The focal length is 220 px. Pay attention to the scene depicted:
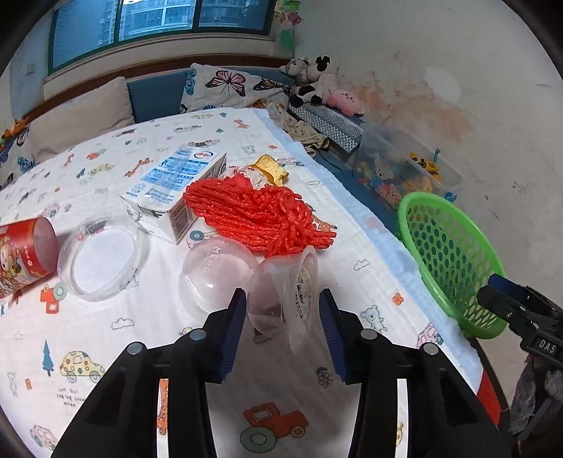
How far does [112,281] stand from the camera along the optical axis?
14.3 cm

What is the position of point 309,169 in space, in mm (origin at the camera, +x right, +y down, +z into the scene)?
(41, -99, 297)

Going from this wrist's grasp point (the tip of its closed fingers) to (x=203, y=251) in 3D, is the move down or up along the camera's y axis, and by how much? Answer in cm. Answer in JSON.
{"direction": "up", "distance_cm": 2.7}

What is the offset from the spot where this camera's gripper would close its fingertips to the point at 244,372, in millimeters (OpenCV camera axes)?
(-24, 53, -6)

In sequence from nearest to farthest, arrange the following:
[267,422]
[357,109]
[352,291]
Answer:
1. [267,422]
2. [352,291]
3. [357,109]

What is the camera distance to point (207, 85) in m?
0.826

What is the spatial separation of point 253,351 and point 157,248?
0.122 meters

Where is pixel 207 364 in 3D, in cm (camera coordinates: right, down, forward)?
(-2.5, 4.4, 6.4)

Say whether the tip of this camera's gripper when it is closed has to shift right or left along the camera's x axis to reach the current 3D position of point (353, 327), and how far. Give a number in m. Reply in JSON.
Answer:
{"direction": "right", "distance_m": 0.031}

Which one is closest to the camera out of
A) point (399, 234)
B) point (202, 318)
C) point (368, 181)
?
point (202, 318)

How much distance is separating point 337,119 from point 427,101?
474 millimetres

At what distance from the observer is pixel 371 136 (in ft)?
2.334

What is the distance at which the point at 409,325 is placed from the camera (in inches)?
6.42

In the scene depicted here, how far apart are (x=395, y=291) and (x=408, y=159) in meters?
0.613

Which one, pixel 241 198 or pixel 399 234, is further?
pixel 399 234

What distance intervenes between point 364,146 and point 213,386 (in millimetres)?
898

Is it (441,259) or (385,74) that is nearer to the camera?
(441,259)

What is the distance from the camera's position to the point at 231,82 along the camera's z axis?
0.870m

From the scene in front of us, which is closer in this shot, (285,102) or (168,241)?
(168,241)

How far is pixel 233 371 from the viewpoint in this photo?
12.3cm

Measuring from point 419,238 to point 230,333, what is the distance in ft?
1.413

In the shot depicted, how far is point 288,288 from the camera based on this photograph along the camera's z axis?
0.106 metres

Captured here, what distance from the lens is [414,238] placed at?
0.384 m

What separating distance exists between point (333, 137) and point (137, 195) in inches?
39.55

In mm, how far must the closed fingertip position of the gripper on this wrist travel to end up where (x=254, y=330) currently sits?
38

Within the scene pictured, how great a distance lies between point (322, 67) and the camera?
92.3 cm

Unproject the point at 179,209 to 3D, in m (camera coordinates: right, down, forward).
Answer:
(-0.084, -0.025, 0.165)
